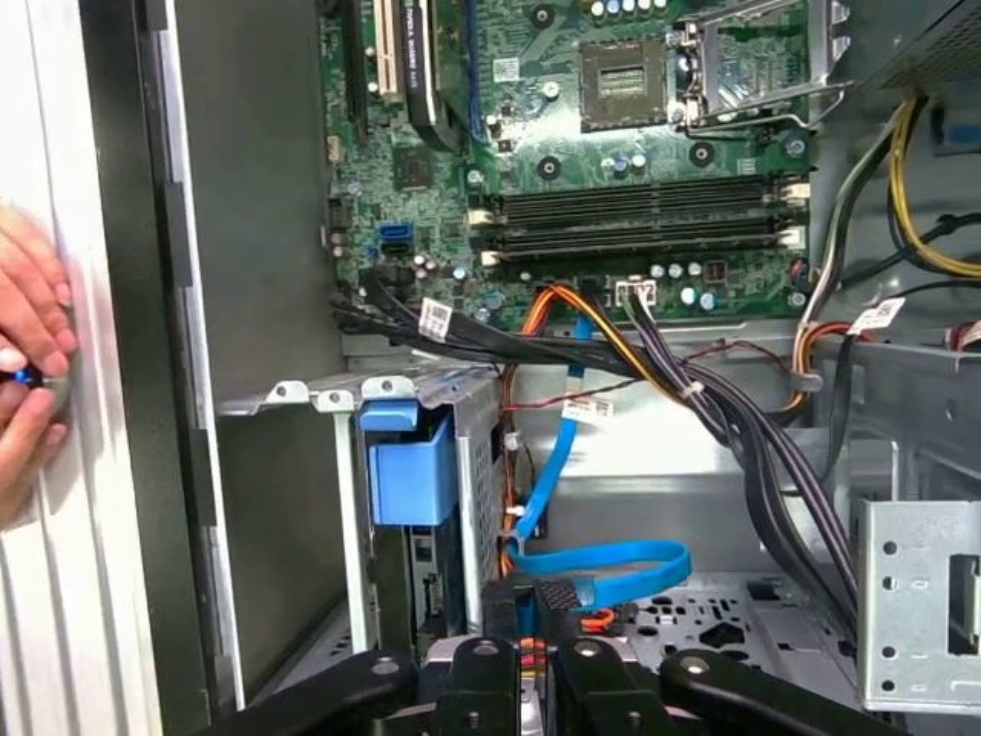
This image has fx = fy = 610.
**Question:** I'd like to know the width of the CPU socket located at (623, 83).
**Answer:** 0.04 m

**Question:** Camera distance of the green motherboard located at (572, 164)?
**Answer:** 0.31 m

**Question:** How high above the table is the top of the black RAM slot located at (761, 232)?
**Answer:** 0.05 m

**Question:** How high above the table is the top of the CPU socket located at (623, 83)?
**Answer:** 0.02 m

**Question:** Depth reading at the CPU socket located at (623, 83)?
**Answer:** 0.30 m

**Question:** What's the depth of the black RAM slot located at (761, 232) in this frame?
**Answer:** 0.29 m

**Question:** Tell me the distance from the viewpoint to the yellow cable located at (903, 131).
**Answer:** 0.27 m

